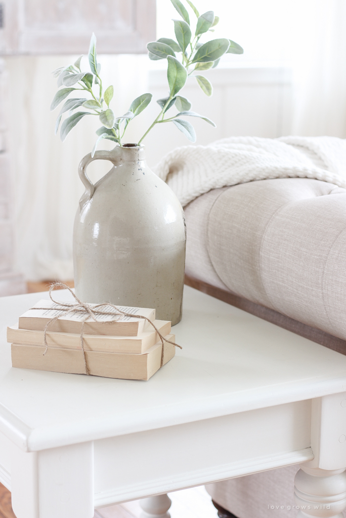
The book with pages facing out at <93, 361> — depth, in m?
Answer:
About 1.186 meters.
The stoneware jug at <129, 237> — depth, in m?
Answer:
About 1.313 meters.
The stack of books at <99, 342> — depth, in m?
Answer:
About 1.178 meters.
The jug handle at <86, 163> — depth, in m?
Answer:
About 1.393 meters.
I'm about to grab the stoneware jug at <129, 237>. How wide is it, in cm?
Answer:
About 17.3 centimeters across.
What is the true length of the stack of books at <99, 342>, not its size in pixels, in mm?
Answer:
Roughly 226 millimeters at its longest.
